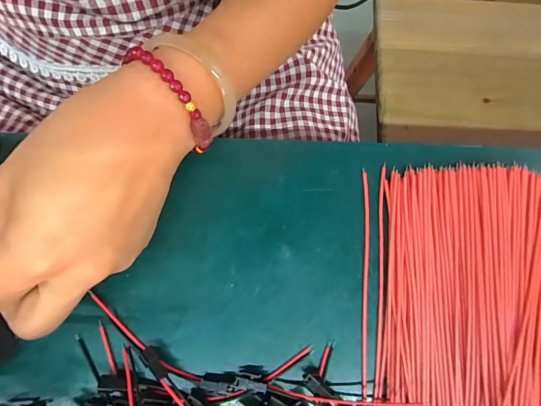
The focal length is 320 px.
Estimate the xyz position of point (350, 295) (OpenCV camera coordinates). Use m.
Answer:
(0.048, 0.056, 0.191)

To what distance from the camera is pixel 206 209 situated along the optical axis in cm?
21.0

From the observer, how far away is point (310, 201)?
0.202 meters

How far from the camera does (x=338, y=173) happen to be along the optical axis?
206 millimetres

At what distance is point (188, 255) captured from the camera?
0.671ft

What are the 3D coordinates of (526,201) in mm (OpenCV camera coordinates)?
(154, -1, 185)

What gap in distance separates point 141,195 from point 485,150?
0.665ft

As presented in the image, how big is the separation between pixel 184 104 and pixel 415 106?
15.22 inches

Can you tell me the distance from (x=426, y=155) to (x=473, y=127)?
1.001ft

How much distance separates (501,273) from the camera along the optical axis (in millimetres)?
176

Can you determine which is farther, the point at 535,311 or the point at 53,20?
the point at 53,20

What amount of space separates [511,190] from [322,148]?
0.117m

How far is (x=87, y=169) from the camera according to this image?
143mm

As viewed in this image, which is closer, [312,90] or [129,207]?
[129,207]

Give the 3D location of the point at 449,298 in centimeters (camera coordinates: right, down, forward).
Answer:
(10.4, 5.6, 18.1)

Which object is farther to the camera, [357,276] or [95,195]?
[357,276]

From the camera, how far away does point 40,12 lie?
0.883ft

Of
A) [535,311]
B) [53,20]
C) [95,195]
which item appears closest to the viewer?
[95,195]

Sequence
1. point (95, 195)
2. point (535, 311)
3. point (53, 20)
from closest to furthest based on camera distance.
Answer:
point (95, 195), point (535, 311), point (53, 20)

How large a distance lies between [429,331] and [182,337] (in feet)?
0.474

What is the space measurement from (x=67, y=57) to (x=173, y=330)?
25.3 cm

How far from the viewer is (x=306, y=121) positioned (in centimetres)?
29.9

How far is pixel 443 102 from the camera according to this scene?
0.458 meters
